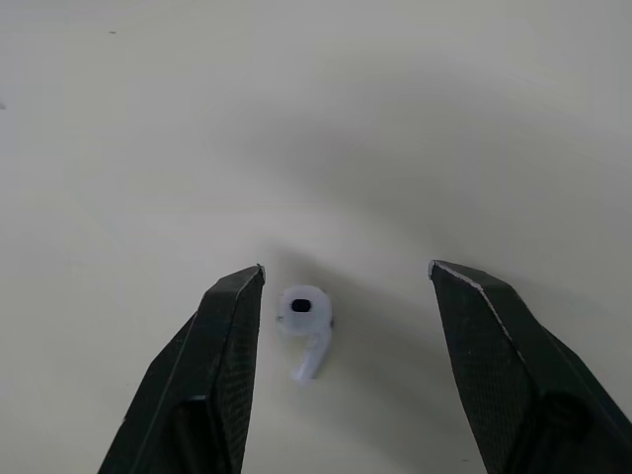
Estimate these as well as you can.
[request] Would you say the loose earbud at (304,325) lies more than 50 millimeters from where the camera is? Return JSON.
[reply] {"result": true}
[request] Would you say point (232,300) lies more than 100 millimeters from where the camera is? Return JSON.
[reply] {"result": false}
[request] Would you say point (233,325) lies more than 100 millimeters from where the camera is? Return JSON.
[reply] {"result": false}
